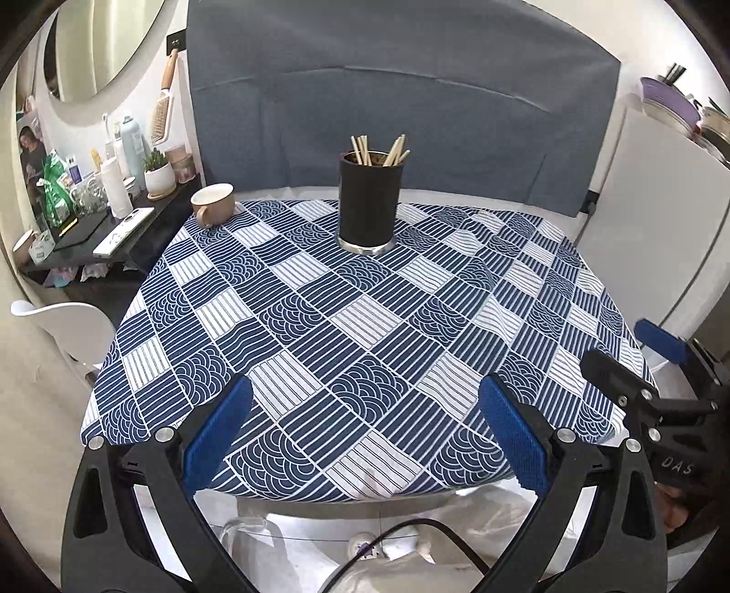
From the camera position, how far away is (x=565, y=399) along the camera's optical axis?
308mm

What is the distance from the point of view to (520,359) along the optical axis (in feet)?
1.173

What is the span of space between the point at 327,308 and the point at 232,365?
15.8 centimetres

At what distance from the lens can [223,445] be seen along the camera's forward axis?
0.082 metres

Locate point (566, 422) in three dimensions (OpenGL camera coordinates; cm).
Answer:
(27.7, -17.2, -28.2)

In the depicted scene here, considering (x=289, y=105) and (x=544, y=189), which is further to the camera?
(x=544, y=189)

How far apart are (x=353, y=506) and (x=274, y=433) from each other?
0.727m

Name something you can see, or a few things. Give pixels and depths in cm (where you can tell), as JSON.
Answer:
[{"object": "blue-and-white patterned cloth", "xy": [365, 319], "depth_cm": 39.5}, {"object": "cluttered dark shelf", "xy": [91, 227]}, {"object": "black cylindrical holder", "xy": [369, 203], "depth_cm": 43.5}, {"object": "beige mug", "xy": [214, 204], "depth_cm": 49.2}, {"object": "grey fabric panel", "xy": [388, 114], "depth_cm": 54.5}, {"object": "white chair", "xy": [63, 324]}]

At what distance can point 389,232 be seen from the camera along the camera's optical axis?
500mm

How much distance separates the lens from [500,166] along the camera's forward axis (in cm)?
63.7

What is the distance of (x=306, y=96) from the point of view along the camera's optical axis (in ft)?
1.646

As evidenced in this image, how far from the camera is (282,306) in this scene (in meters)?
0.401

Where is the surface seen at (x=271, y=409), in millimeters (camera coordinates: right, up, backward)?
(-106, -128, -289)

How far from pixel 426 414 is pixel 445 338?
120 millimetres

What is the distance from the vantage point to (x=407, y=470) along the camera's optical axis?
25.1 centimetres

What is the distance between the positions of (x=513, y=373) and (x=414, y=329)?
0.158 m

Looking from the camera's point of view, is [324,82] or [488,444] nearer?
[488,444]

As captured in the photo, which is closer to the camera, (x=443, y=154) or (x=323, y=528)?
(x=443, y=154)
